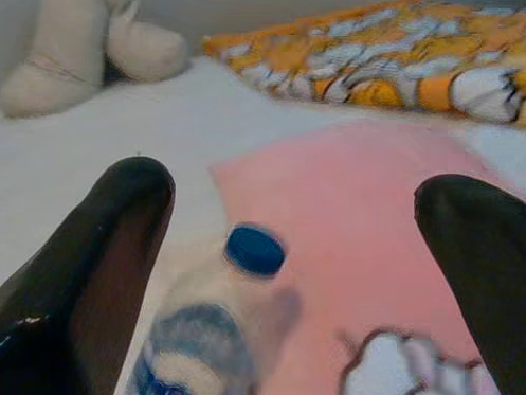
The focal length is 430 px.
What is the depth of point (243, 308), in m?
0.236
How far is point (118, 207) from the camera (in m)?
0.078
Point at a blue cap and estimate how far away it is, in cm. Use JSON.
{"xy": [253, 249], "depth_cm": 20.1}
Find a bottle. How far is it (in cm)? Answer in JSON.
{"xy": [217, 328], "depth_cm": 22.5}
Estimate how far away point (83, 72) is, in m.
1.018
